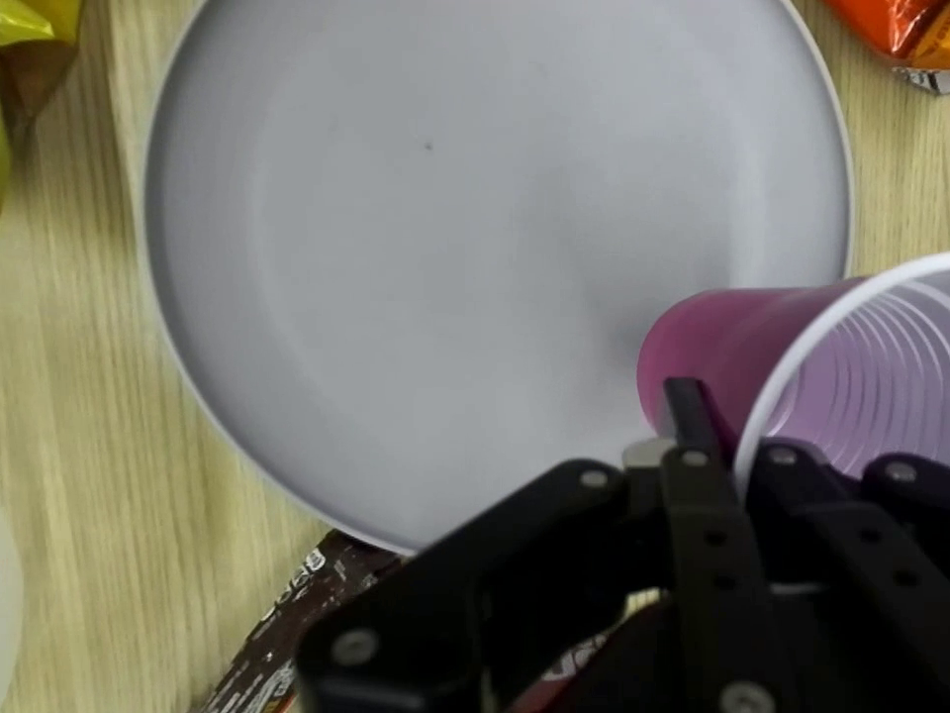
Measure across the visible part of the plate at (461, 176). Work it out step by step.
True span ≈ 26.1 cm
Edges: (149, 275), (841, 275)
Span in the image = 841 - 149 = 692 px
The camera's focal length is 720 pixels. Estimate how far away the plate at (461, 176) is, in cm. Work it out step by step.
Depth = focal length · true span / span in the image = 720 · 26.1 / 692 = 27.2 cm
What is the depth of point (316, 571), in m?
0.280
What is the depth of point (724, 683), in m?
0.071
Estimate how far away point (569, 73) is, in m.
0.277
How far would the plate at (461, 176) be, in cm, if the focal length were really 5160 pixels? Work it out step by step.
Depth = focal length · true span / span in the image = 5160 · 26.1 / 692 = 194.6 cm
